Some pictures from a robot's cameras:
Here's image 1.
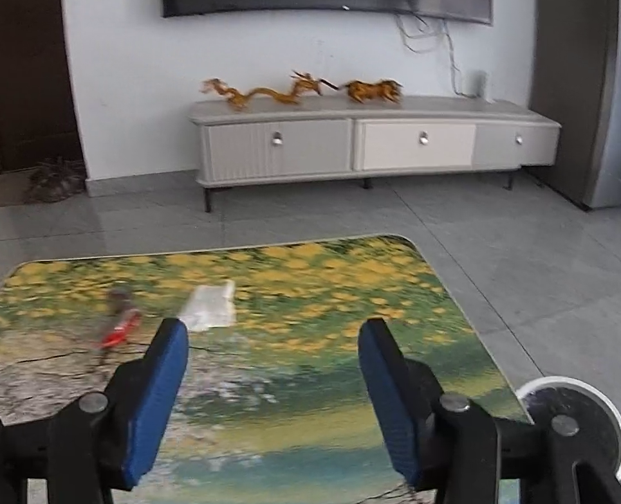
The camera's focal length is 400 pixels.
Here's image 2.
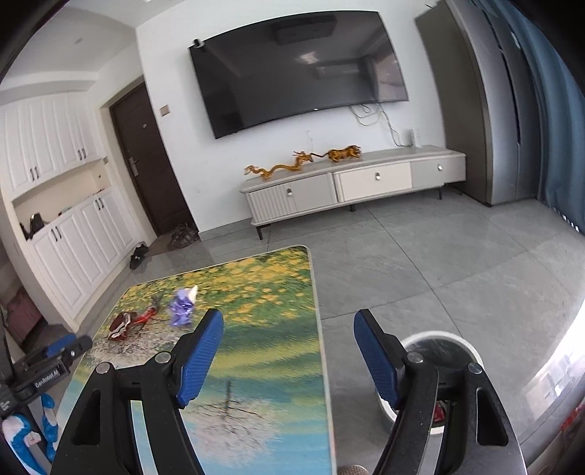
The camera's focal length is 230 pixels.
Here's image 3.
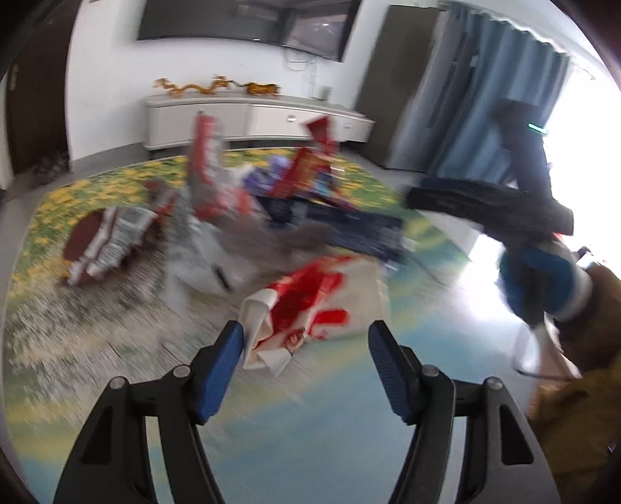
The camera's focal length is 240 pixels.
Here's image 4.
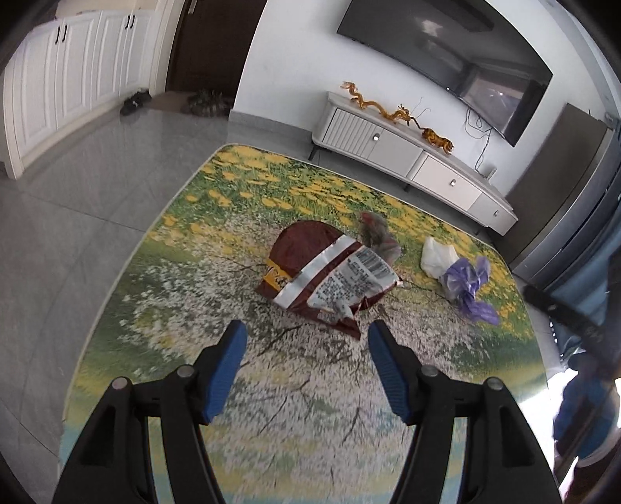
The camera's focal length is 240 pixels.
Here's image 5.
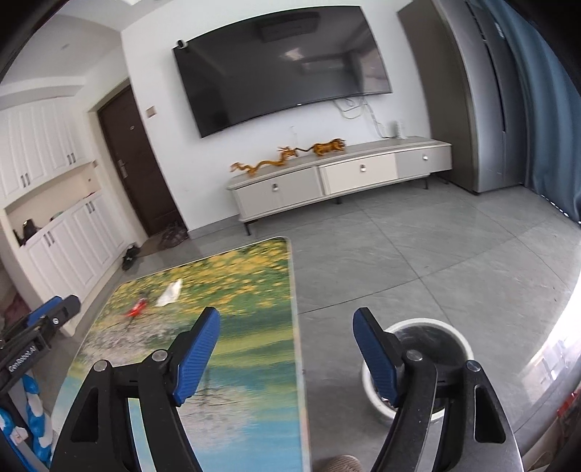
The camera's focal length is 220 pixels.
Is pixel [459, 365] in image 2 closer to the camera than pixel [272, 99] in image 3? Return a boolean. true
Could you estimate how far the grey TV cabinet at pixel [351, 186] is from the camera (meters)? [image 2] approx. 1.46m
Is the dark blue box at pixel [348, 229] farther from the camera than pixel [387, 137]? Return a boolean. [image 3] false
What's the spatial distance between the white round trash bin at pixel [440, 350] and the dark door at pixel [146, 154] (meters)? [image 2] approx. 3.00m
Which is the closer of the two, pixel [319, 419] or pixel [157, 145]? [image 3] pixel [319, 419]
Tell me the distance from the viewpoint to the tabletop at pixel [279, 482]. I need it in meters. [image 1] approx. 0.26m
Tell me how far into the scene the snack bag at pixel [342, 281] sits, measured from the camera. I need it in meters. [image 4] approx. 0.19m
